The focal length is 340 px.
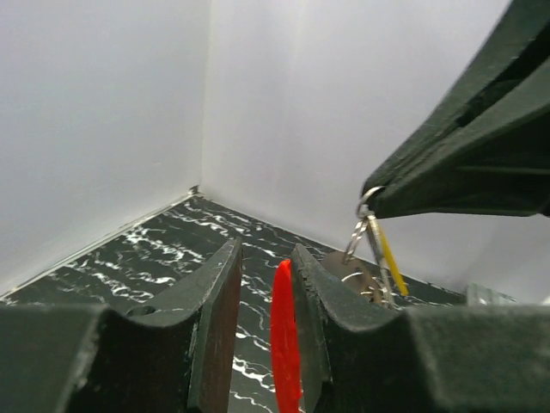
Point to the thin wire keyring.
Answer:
[356,237]

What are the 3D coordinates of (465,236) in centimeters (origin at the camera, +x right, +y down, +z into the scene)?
(42.1, 5.8, 71.6)

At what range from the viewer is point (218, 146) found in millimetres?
930

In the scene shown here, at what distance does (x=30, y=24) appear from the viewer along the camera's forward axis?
19.78 inches

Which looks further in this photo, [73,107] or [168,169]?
[168,169]

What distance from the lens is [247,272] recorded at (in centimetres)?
69.0

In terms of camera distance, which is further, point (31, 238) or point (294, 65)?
point (294, 65)

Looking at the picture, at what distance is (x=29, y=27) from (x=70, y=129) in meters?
0.166

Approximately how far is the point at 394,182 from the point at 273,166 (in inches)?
28.99

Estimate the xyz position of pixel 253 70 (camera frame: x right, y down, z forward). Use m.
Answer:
(-0.035, -0.328, 0.802)

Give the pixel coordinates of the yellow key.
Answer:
[391, 265]

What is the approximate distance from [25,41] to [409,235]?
805mm

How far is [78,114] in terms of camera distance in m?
0.612

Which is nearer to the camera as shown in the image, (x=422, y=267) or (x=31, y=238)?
(x=31, y=238)

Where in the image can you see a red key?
(284, 336)

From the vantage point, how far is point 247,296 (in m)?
0.628

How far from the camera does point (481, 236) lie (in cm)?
70.1

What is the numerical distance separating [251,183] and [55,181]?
1.516ft

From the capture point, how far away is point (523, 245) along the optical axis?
67.1 centimetres

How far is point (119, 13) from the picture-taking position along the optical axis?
612 mm
